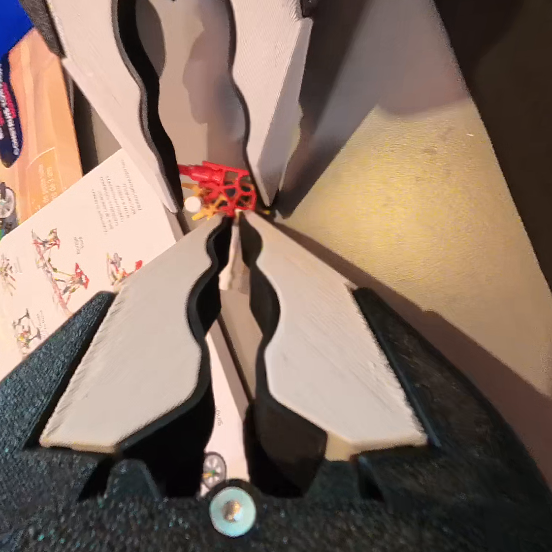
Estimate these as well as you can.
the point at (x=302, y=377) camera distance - 76 mm
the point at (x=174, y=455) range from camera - 71 mm
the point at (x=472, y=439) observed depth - 68 mm
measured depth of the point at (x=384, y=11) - 145 mm
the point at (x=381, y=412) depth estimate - 71 mm
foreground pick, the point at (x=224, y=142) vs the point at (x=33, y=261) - the point at (x=224, y=142)
